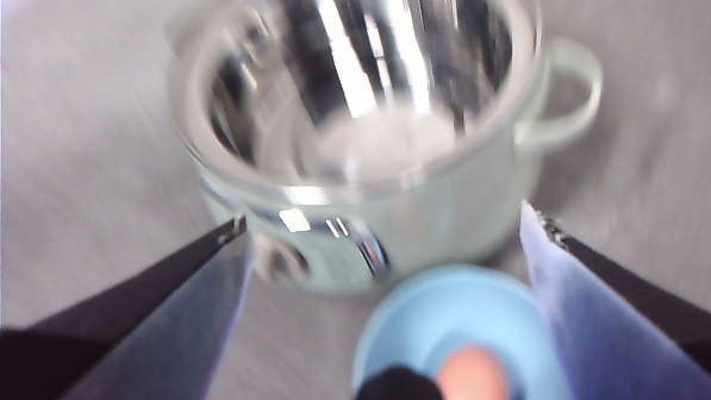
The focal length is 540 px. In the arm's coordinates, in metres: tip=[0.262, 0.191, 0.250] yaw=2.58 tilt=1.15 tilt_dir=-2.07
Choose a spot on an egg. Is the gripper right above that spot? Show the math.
Egg: pixel (475, 379)
Going straight down, the gripper lands: below the picture
Offset right in the picture ~ 0.024 m
Offset up in the picture ~ 0.034 m
Picture right, in the arm's axes = (cos(yaw), sin(yaw)) = (cos(2.58), sin(2.58)) = (-0.846, 0.533)
Picture up, in the arm's axes = (-sin(yaw), cos(yaw)) = (-0.533, -0.846)
Move = offset right * picture right + offset up * picture up = 0.024 * (-0.846, 0.533) + 0.034 * (-0.533, -0.846) = (-0.038, -0.016) m
Goal = tip + move = (0.262, 0.191) + (-0.038, -0.016) = (0.224, 0.175) m
Length of the move = sqrt((-0.038)**2 + (-0.016)**2) = 0.041 m
Lined up (within 0.02 m)? 0.041 >= 0.02, so no
